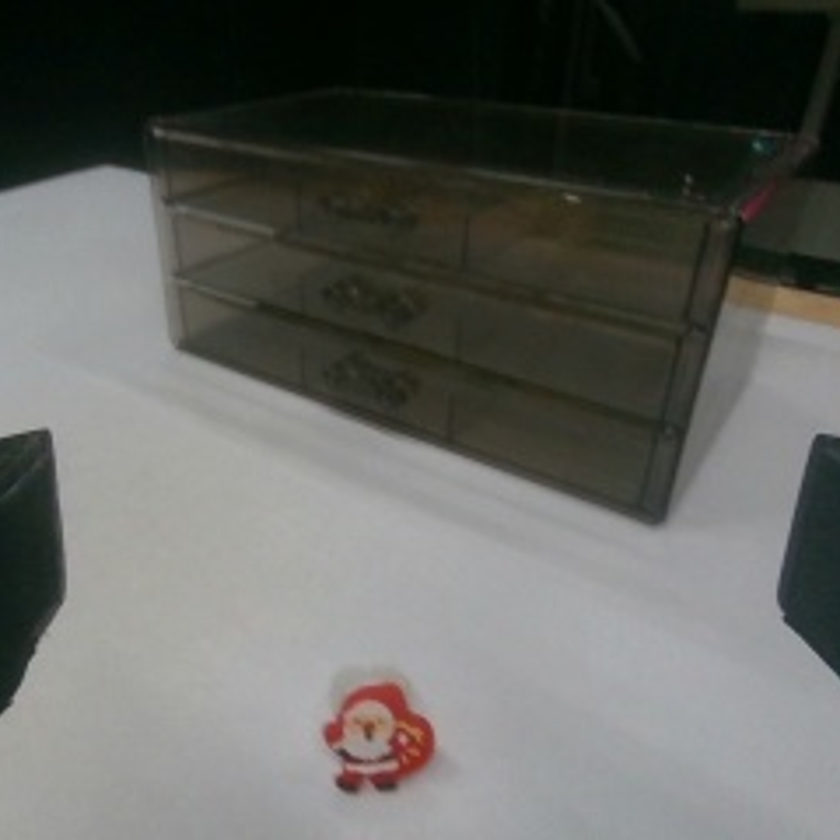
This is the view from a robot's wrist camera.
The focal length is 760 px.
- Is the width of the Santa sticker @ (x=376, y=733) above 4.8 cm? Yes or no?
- no
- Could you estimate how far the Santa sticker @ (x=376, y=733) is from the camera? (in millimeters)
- 170 mm
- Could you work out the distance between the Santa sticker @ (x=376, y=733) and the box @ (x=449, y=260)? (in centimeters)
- 15.4 cm
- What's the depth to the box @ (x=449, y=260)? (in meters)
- 0.256 m
